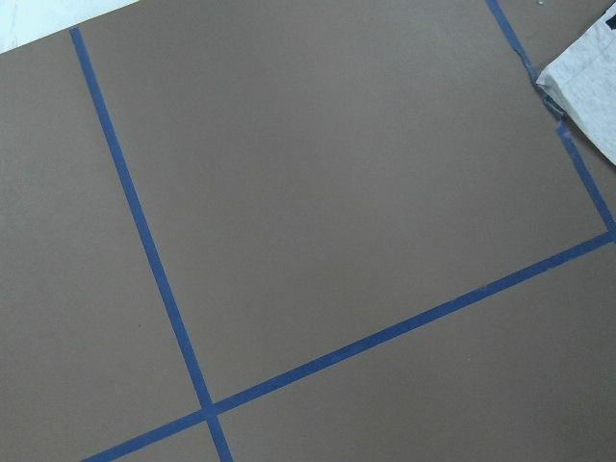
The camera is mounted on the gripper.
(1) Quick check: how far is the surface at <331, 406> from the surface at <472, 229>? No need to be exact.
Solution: 0.21m.
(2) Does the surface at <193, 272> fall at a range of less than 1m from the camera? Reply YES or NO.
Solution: YES.
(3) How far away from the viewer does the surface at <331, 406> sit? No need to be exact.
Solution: 0.39m.
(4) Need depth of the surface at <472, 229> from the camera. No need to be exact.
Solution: 0.42m.
